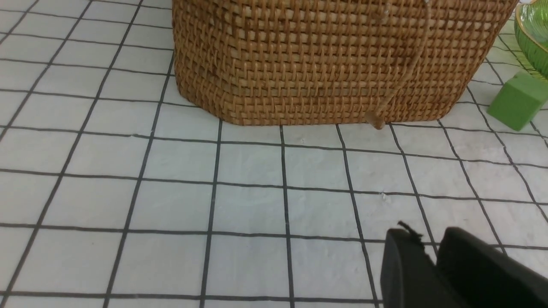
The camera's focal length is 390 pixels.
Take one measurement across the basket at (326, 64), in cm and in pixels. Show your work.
Actual size ~ 24.6 cm
Edges: (174, 64), (480, 64)
Size in pixels = 480 - 174 = 306 px
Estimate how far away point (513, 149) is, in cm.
33.8
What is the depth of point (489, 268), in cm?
9.2
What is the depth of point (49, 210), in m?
0.23
